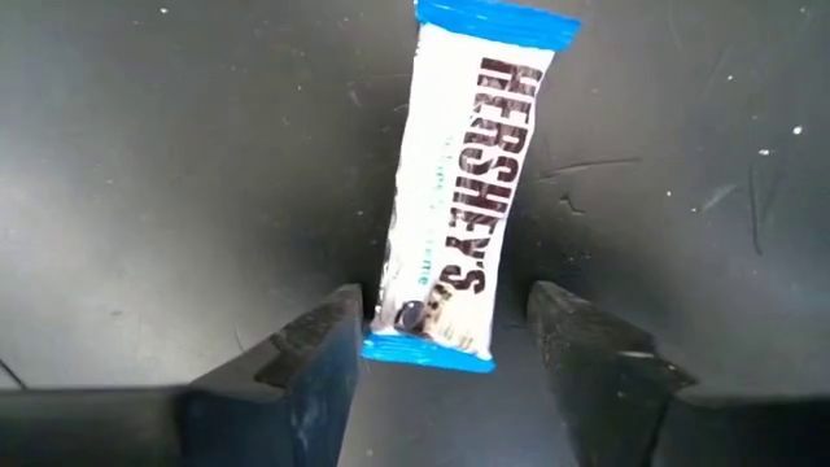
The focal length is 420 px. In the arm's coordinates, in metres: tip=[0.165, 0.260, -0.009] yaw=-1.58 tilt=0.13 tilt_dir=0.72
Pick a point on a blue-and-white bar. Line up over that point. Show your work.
Blue-and-white bar: pixel (466, 183)
Where the gripper would land: (454, 302)
Error right in the image: about 0.002 m
Error up in the image: about 0.032 m
Image right, in the arm's axes = (cos(yaw), sin(yaw)) = (cos(-1.58), sin(-1.58)) = (-0.009, -1.000)
Image up, in the arm's axes = (-sin(yaw), cos(yaw)) = (1.000, -0.009)
Move = error right * image right + error up * image up = 0.002 * (-0.009, -1.000) + 0.032 * (1.000, -0.009) = (0.032, -0.002) m
Goal = tip + move = (0.165, 0.260) + (0.032, -0.002) = (0.197, 0.258) m
Length of the move = sqrt(0.032^2 + (-0.002)^2) = 0.032 m
Lined up to begin with (within 0.02 m)? 0.032 >= 0.02, so no
